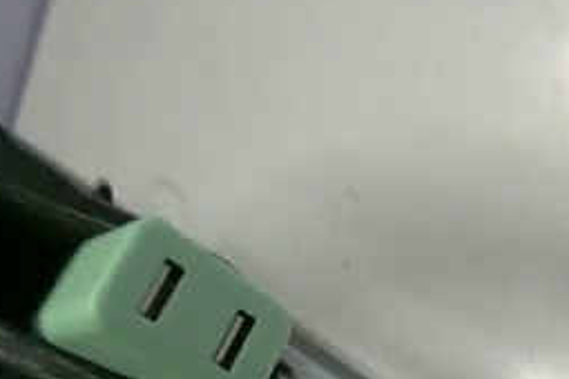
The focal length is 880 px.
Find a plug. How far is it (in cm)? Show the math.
Position in the image: (143, 304)
Opposite edges: (71, 260), (268, 378)
Apparent size = √((268 - 71)² + (378 - 260)²) = 230 px
True size ≈ 4.9 cm
Depth = focal length × true size / apparent size = 880 × 4.9 / 230 = 18.7 cm
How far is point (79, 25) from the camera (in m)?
0.719
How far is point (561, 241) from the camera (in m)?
0.418
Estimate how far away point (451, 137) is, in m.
0.464
